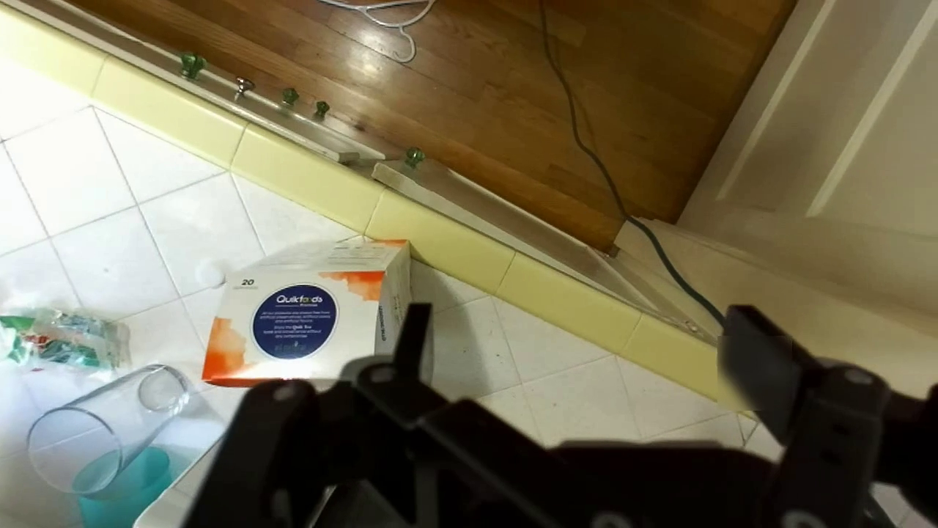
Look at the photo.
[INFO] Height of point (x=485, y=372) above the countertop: 0.0 inches
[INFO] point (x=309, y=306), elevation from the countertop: 6.3 inches
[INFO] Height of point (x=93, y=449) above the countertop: 5.1 inches
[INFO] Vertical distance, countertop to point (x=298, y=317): 6.5 inches
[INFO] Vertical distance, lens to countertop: 22.3 inches
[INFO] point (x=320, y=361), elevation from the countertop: 7.4 inches
